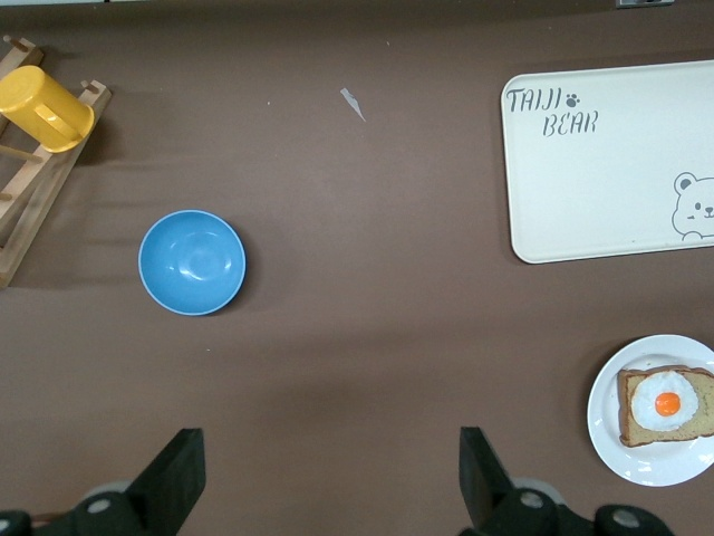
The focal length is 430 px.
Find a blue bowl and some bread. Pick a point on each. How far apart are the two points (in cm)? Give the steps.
Blue bowl: pixel (192, 254), depth ~ 58.0 cm
Bread: pixel (630, 376), depth ~ 60.0 cm
Difference across the image ~ 62.8 cm
Depth difference = 60.0 - 58.0 = 2.0 cm
Distance = sqrt(difference across the image**2 + depth difference**2) = sqrt(62.8**2 + 2.0**2) = 62.8 cm
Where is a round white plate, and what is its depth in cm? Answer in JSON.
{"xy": [655, 463], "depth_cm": 62.4}
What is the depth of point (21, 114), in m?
0.47
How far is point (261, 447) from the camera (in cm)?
61.4
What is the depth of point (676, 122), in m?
0.62
